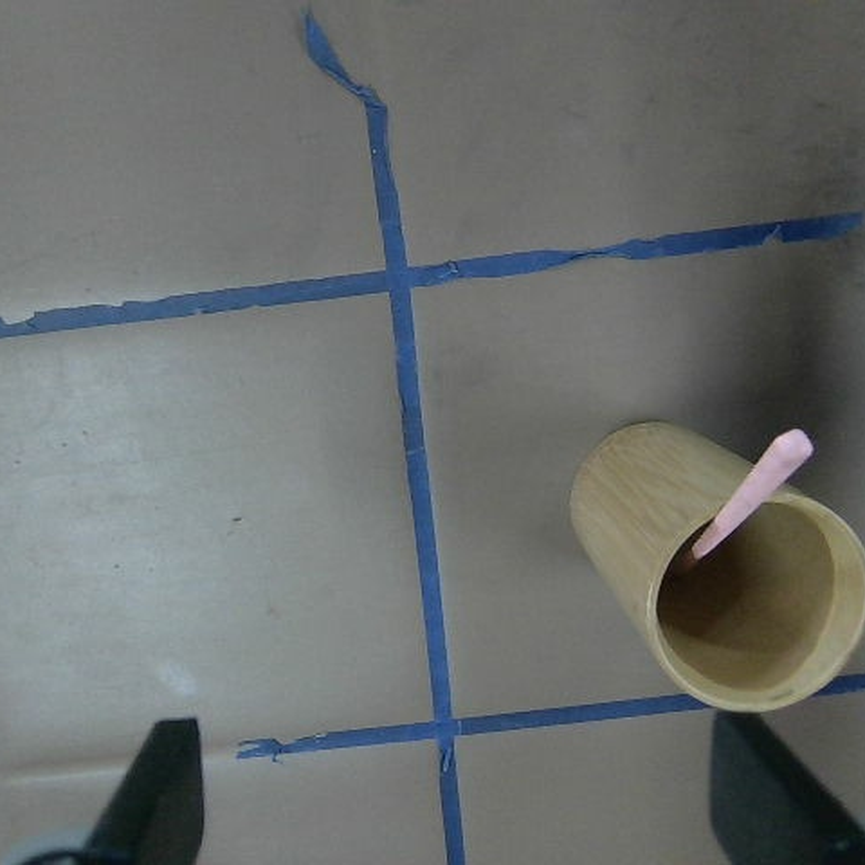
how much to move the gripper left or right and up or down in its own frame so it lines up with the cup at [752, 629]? right 13.7cm and down 4.0cm
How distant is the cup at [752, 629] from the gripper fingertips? 23.0cm
